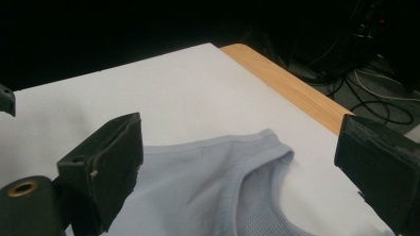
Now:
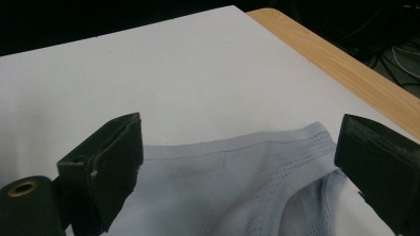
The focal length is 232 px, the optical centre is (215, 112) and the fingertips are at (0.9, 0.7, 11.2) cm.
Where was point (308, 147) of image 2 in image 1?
[260, 144]
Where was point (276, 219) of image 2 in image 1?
[237, 189]
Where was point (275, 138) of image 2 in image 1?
[237, 139]
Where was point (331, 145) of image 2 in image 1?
[277, 142]
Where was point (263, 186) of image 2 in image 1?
[228, 169]
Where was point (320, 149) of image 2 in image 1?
[269, 145]
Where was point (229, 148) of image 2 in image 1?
[205, 145]
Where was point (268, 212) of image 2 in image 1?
[232, 186]
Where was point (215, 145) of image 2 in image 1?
[196, 144]
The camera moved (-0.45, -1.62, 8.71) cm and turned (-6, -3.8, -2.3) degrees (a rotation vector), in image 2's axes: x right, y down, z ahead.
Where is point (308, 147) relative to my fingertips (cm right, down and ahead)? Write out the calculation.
Match in image 1: (260, 144)
Lens distortion: small
Corrected for the turn = (260, 144) rotated by (6, 3.8, 2.3) degrees = (275, 122)
Disparity in x = 275 - 308 = -33 px
Pixels from centre = 275 - 215 = 60 px
Depth = (focal length * move right - pixels from centre * move ahead) / disparity = (232 * (-0.45) - 60 * 8.71) / (-33) = (-104.4 - 522.6) / (-33) = -627 / (-33) = 19.0 cm
Right of the camera = (x - centre x) * depth / focal length = (308 - 215) * 19.0 / 232 = 7.6 cm
Down from the camera = (y - centre y) * depth / focal length = (147 - 112) * 19.0 / 232 = 2.9 cm
Offset = (right, down, depth) - fingertips = (7.6, 2.9, 19.0) - (0.9, 0.7, 11.2) = (6.7, 2.2, 7.8) cm
Is that point where the fingertips would close? no
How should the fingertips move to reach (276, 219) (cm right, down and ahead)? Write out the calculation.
Match in image 1: (237, 189)
Lens distortion: small
Corrected for the turn = (237, 189) rotated by (6, 3.8, 2.3) degrees = (249, 164)
Disparity in y = 164 - 219 = -55 px
Pixels from centre = 164 - 112 = 52 px
Depth = (focal length * move down - pixels from centre * move ahead) / disparity = (232 * (-1.62) - 52 * 8.71) / (-55) = (-375.84 - 452.92) / (-55) = -828.76 / (-55) = 15.1 cm
Right of the camera = (x - centre x) * depth / focal length = (276 - 215) * 15.1 / 232 = 4.0 cm
Down from the camera = (y - centre y) * depth / focal length = (219 - 112) * 15.1 / 232 = 7.0 cm
Offset = (right, down, depth) - fingertips = (4.0, 7.0, 15.1) - (0.9, 0.7, 11.2) = (3.1, 6.3, 3.9) cm
Is that point where the fingertips would close? no
